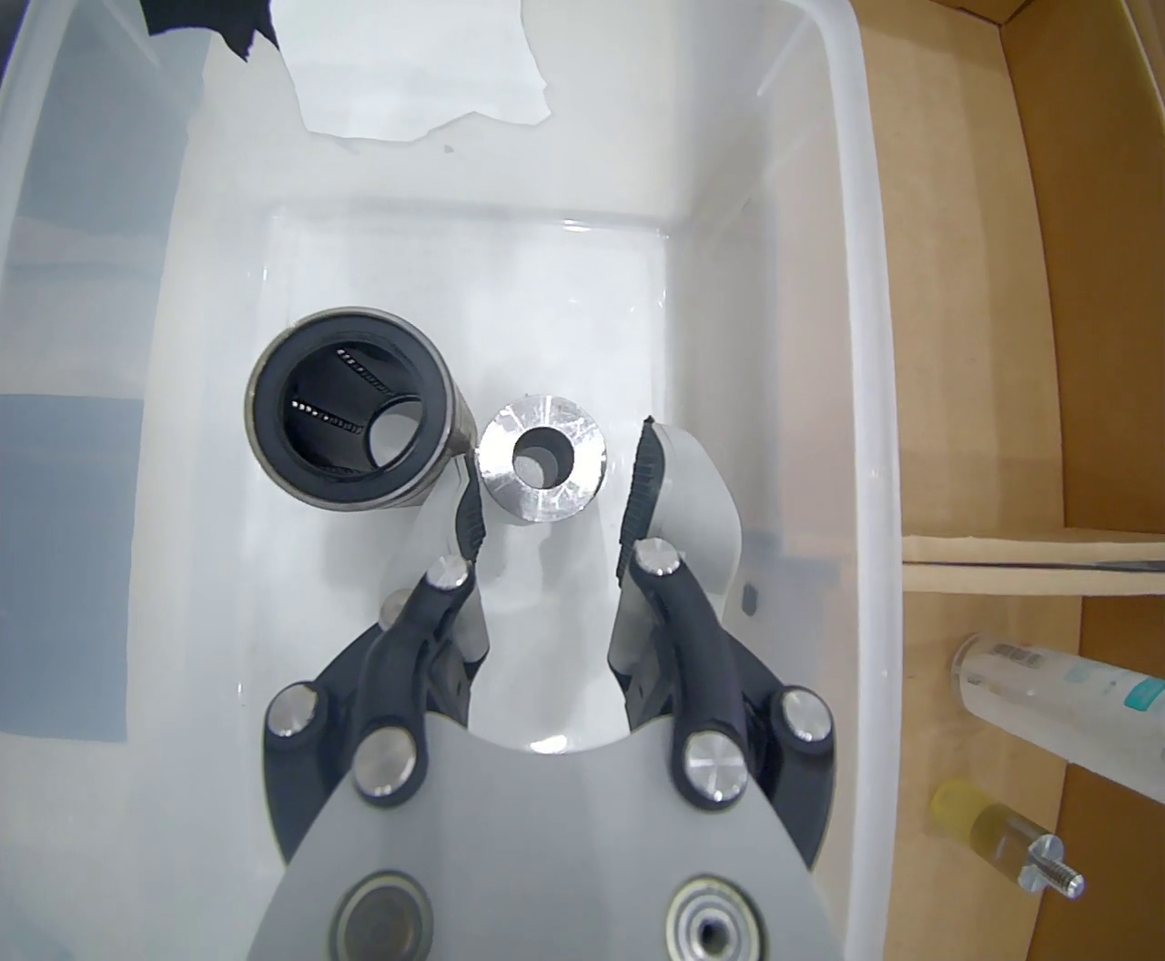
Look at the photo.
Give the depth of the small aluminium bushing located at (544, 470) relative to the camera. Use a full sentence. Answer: From where the picture was taken, the small aluminium bushing located at (544, 470) is about 14.0 cm away.
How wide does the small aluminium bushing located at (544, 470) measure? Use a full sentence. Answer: A gripper closing on the small aluminium bushing located at (544, 470) needs an opening of about 3.8 cm.
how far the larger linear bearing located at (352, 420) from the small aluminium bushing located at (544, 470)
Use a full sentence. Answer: The distance of the larger linear bearing located at (352, 420) from the small aluminium bushing located at (544, 470) is about 6.5 cm.
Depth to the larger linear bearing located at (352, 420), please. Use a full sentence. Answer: By my estimate, the larger linear bearing located at (352, 420) is 14.2 cm from the camera.
